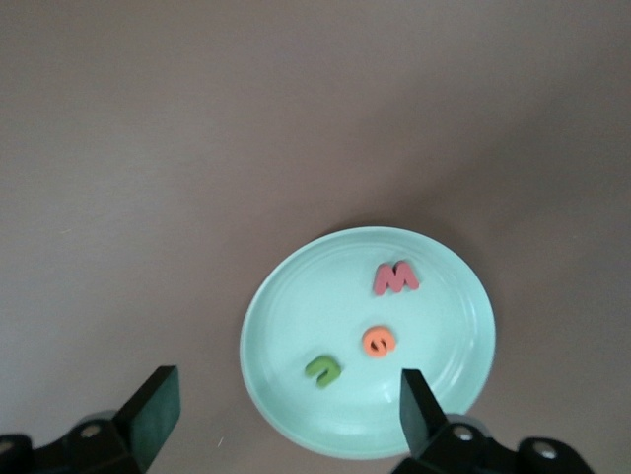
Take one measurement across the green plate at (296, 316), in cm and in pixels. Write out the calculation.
True span ≈ 19.7 cm
Opposite edges: (260, 411), (472, 272)
Span in pixels = √((472 − 260)² + (411 − 272)²) = 254 px
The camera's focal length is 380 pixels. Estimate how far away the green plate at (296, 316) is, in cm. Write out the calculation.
Depth = focal length × true span ÷ span in pixels = 380 × 19.7 ÷ 254 = 29.5 cm
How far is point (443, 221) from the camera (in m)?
0.30
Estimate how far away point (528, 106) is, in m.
0.28
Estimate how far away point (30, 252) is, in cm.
29.7
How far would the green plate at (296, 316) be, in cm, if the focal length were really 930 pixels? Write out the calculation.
Depth = focal length × true span ÷ span in pixels = 930 × 19.7 ÷ 254 = 72.1 cm
